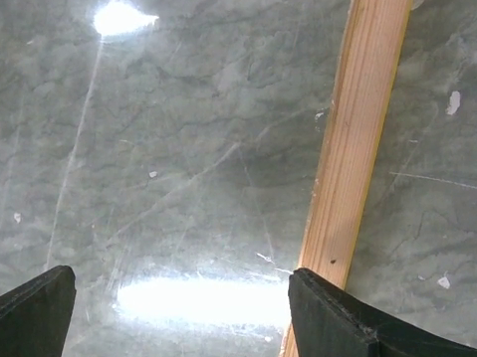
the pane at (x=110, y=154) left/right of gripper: left
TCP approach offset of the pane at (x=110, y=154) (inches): 3
